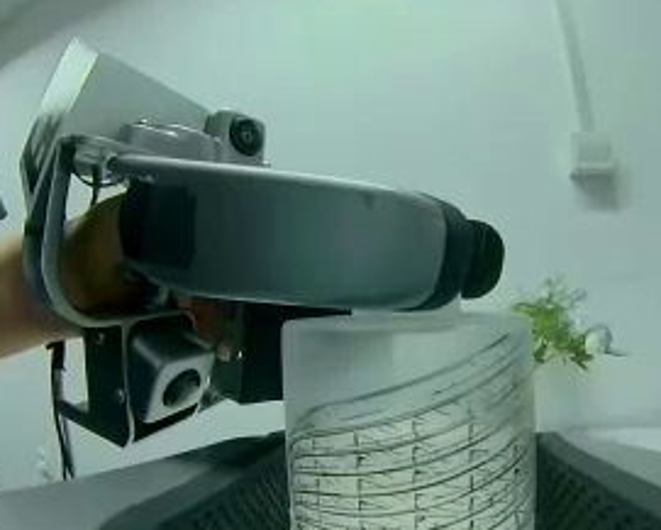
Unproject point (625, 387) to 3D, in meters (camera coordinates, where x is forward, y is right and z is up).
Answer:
(0.603, 0.606, -0.270)

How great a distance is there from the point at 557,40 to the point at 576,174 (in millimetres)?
366

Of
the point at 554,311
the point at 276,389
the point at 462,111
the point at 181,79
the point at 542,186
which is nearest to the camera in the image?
the point at 276,389

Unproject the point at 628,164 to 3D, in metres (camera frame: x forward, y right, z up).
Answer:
(0.630, 0.649, 0.220)

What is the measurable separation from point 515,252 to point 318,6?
2.933ft

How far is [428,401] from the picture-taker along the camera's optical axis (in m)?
0.08

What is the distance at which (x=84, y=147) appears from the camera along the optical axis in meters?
0.12

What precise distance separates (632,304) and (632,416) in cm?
24.6

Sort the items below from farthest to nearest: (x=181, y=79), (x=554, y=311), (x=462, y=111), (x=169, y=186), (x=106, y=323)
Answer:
(x=181, y=79) → (x=462, y=111) → (x=554, y=311) → (x=106, y=323) → (x=169, y=186)

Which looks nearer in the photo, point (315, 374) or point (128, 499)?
point (128, 499)

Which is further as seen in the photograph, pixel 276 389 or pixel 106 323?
pixel 276 389

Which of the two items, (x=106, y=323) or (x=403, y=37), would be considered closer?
(x=106, y=323)

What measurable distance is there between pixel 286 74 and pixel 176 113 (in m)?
0.94

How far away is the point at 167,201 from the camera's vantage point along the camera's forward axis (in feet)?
0.29

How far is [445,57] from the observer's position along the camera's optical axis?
803 millimetres

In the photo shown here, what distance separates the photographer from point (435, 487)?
0.08 meters

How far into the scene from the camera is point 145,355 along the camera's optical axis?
125mm

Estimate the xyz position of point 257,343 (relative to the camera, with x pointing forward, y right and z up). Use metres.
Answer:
(0.155, -0.031, -0.033)

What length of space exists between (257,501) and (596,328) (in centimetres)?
61.9

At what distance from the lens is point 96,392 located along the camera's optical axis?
0.441 feet

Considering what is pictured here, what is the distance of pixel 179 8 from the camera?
1166 mm

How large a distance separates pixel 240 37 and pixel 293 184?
3.982 feet

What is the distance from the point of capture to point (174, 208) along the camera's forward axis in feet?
0.29
